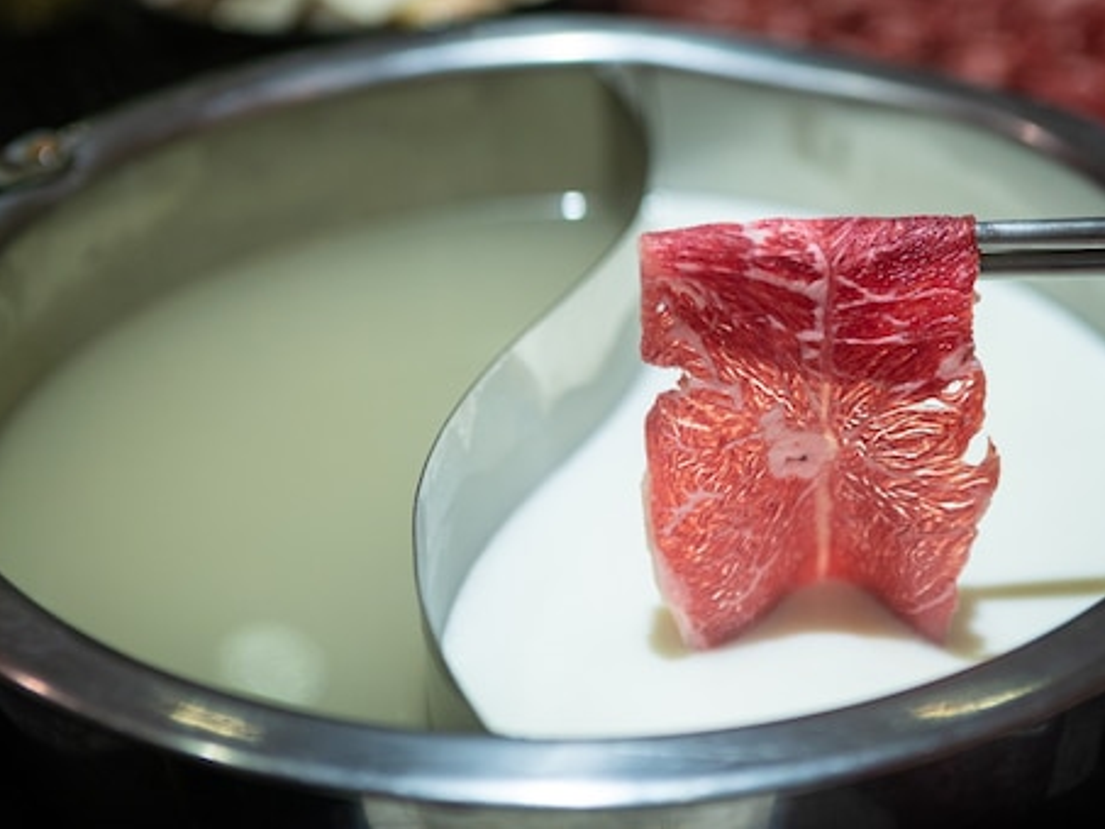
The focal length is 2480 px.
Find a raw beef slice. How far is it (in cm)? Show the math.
Location: (815, 418)
Endpoints: (772, 608), (830, 223)
Span in the image = sqrt((830 - 772)^2 + (608 - 223)^2) = 389 px
Real span ≈ 8.5 cm
Depth = focal length * real span / span in the image = 2480 * 8.5 / 389 = 54.2 cm
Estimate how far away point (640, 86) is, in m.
0.729
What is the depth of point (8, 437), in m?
0.662
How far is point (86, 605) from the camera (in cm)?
60.8
